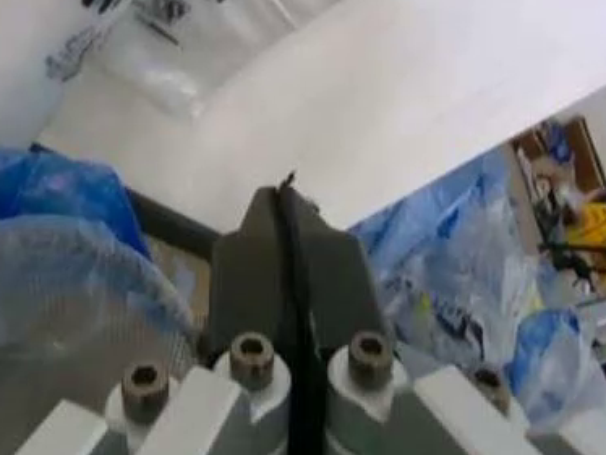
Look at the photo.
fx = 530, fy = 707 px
The real-world distance between the point at (31, 99) and the point at (229, 107) is approximately 267mm.
The z-distance from the camera to the point at (229, 107) is 523mm.
The vector from the point at (546, 399) to the point at (430, 80) has a length of 539mm.
In this photo, of the point at (31, 99) and the point at (430, 80), the more distant one is the point at (430, 80).
Seen from the camera, of the point at (524, 81) and the point at (475, 196) the further one is the point at (475, 196).
The estimated depth of the point at (546, 399) from the camera is 906mm.
